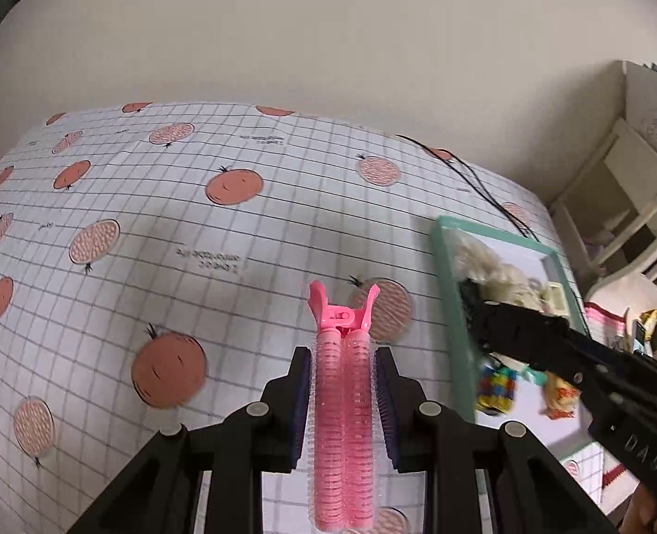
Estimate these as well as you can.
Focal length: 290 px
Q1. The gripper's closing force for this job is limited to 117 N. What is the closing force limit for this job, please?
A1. 117 N

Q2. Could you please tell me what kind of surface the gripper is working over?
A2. A table with a white grid-patterned cloth

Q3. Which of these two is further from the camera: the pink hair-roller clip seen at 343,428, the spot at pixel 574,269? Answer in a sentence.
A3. I'd go with the spot at pixel 574,269.

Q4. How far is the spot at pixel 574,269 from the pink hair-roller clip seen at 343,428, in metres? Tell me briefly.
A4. About 0.620 meters apart.

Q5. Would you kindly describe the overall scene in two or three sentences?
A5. A black two-fingered gripper holds a pink, bristly hair-roller clip above a white cloth printed with grid lines and reddish round fruit-like faces. To the right is a green-rimmed tray with a white base holding several small items, including colourful packets. A plain pale wall is behind the table, and white chair-like furniture stands at the right.

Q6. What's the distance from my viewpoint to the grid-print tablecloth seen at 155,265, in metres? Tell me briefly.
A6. Somewhere near 0.246 meters.

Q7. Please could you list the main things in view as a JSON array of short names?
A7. ["black gripper", "pink hair-roller clip", "grid-print tablecloth", "green-rimmed tray", "small colourful packets", "black cables", "black robot arm", "white chair-like furniture", "pale wall"]

